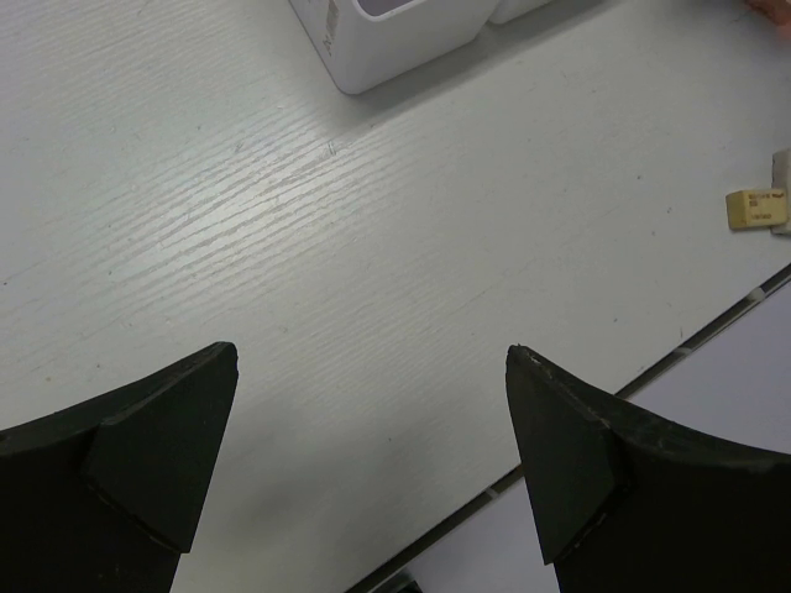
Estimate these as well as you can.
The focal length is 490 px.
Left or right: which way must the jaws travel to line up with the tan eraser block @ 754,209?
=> Right.
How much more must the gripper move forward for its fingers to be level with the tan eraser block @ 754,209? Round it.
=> 0.15 m.
